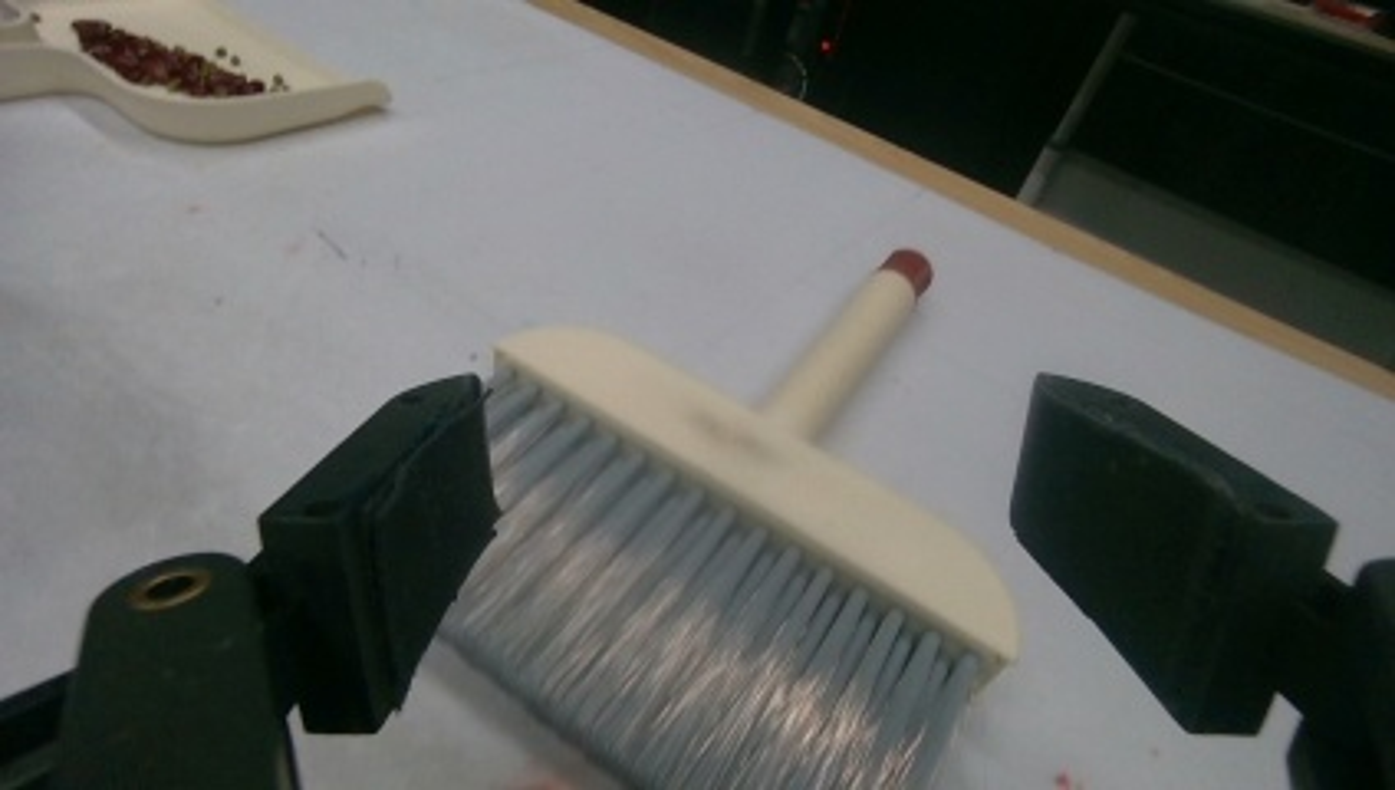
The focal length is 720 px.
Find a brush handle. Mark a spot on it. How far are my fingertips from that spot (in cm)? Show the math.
Where the fingertips would meet: pixel (752, 436), depth ~ 11.2 cm
Brush handle: pixel (840, 353), depth ~ 25.0 cm
Ahead = object depth - fingertip depth = 25.0 - 11.2 = 13.8 cm
Right of the fingertips ~ 4.2 cm
Down from the fingertips ~ -2.1 cm
Total distance = sqrt(ahead**2 + right**2 + down**2) = sqrt(13.8**2 + 4.2**2 + (-2.1)**2) = 14.6 cm
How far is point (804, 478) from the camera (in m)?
0.192
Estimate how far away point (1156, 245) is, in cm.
147.0
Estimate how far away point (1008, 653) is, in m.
0.165
